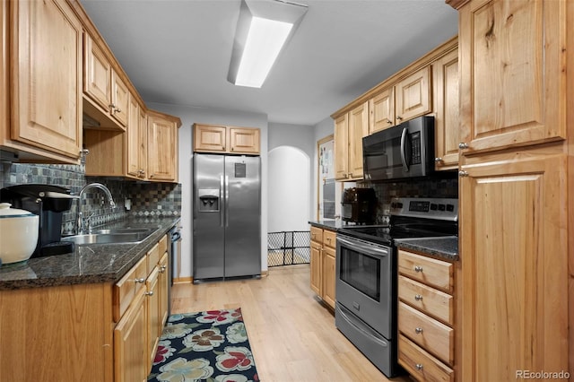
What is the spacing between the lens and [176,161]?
3717mm

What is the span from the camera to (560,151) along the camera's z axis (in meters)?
1.05

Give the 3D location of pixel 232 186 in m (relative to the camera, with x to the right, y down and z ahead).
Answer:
(-0.75, -0.07, 4.01)

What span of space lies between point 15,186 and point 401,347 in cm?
228

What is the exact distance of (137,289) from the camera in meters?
1.45

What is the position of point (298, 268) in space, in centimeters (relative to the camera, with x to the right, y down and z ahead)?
(18, 128, 477)

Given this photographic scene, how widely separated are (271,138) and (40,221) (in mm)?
3879

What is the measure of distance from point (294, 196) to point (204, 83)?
3.38m

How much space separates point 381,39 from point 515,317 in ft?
6.61

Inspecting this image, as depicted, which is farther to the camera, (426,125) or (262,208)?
(262,208)

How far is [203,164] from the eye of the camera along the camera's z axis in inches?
155

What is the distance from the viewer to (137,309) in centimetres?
143

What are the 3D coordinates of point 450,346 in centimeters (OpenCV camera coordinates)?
(85, 81, 151)

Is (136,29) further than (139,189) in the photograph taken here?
No

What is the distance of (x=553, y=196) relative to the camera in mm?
1047

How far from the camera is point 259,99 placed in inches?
146

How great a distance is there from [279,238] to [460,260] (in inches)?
186

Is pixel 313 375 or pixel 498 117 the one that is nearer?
pixel 498 117

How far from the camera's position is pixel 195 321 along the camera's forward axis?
108 inches

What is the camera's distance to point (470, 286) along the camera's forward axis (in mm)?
1396

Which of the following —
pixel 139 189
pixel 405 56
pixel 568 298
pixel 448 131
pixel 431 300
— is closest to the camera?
pixel 568 298

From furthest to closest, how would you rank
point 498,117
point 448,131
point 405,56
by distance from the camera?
point 405,56
point 448,131
point 498,117

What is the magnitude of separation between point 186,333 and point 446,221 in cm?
230
